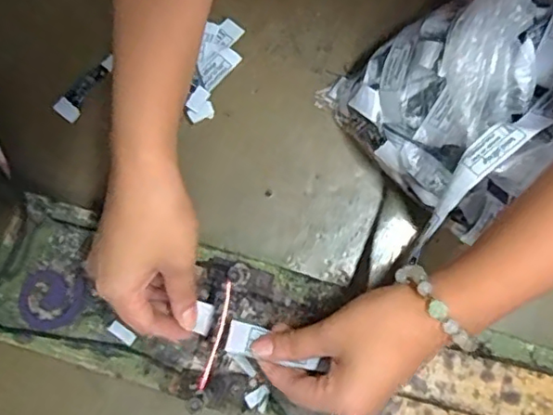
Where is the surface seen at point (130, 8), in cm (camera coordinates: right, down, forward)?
(-8.6, -11.7, 33.2)

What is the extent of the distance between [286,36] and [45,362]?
0.33 meters

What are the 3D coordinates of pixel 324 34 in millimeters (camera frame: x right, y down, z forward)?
(42, -151, 495)

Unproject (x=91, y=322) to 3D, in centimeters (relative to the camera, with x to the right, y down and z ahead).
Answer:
(-13.6, 8.3, 43.7)

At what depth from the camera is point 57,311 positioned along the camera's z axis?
437mm

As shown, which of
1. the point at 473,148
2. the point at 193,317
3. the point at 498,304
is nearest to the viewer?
the point at 498,304

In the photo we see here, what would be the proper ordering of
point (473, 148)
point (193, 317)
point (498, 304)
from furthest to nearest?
point (193, 317) → point (473, 148) → point (498, 304)

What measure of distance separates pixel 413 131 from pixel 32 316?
12.22 inches

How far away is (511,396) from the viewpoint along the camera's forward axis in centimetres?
41.1

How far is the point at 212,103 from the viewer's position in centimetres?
47.9

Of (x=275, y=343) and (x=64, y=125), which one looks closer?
(x=275, y=343)

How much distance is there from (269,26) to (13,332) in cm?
31.8

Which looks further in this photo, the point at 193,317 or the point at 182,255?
the point at 193,317

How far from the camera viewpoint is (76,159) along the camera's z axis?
1.552 ft

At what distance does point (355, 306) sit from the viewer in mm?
355

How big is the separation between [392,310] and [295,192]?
16.2 cm

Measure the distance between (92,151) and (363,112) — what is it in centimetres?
22.2

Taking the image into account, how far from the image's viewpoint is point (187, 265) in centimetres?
36.6

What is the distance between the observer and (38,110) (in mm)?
477

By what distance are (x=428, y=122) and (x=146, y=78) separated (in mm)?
196

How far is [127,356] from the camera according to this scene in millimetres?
435

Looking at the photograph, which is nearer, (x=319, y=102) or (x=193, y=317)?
(x=193, y=317)

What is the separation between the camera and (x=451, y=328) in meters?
0.33
